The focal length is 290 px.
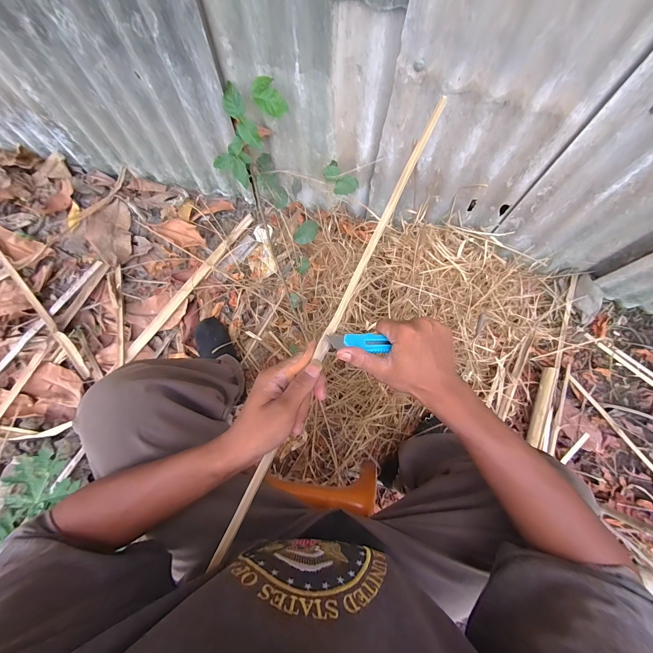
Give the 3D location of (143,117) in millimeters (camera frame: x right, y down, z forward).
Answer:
(-460, -528, 745)

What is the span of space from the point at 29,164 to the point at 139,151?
465mm

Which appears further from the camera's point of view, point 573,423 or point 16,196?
point 16,196

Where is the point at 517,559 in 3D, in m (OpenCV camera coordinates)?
(0.195, 0.237, 0.290)

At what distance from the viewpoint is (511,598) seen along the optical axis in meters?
0.266

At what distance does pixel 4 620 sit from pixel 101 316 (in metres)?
0.813

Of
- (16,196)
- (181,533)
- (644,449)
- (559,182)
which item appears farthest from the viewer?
(16,196)

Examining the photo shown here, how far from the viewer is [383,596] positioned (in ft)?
0.890

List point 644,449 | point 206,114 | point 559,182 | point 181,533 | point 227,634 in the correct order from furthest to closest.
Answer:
point 644,449
point 206,114
point 559,182
point 181,533
point 227,634

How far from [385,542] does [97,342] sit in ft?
2.939

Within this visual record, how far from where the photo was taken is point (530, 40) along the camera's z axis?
440 mm

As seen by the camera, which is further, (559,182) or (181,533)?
(559,182)

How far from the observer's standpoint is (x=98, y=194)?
965 millimetres

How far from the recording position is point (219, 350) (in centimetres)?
76.7

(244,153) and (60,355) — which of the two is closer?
(244,153)

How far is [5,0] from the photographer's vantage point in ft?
1.886

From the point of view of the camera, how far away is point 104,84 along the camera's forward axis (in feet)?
2.240

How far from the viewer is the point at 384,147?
678 mm

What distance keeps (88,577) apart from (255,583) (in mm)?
144

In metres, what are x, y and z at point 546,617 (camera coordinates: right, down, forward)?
(0.184, 0.243, 0.236)

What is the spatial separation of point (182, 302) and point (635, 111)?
102.6 centimetres

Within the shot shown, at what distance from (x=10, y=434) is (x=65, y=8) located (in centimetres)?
95.1

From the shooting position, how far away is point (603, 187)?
23.28 inches
